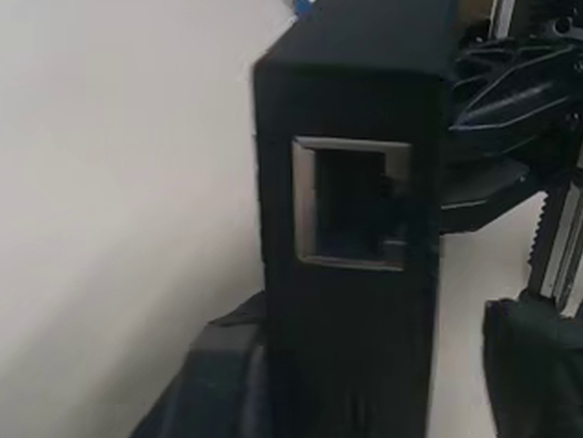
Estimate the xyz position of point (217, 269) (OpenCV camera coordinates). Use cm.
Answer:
(-2.6, 1.9, 26.6)

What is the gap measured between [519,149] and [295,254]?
3.86 inches

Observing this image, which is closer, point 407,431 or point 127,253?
point 407,431

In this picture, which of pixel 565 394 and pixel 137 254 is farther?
pixel 137 254

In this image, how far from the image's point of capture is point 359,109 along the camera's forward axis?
7.4 centimetres

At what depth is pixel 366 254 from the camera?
78 millimetres

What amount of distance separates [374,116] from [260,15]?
42.5 centimetres

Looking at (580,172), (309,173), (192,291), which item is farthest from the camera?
(192,291)

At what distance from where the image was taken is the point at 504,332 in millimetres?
94

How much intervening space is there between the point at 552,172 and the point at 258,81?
0.115 m

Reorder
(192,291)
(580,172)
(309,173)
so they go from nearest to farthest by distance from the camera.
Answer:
(309,173)
(580,172)
(192,291)

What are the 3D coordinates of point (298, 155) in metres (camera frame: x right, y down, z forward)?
(0.001, -0.006, 0.075)

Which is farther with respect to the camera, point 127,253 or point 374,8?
point 127,253

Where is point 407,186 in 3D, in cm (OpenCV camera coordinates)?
(1.2, -0.3, 7.5)

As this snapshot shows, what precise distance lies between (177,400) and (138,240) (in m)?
0.192

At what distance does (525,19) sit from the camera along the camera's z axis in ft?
0.597

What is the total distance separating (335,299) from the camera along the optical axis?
0.263 feet

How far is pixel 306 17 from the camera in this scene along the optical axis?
8.9 centimetres

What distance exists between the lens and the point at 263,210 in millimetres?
78

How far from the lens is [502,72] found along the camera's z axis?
0.494ft

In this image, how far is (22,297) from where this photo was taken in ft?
0.705

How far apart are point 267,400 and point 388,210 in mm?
27

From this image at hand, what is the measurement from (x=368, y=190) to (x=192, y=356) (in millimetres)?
26
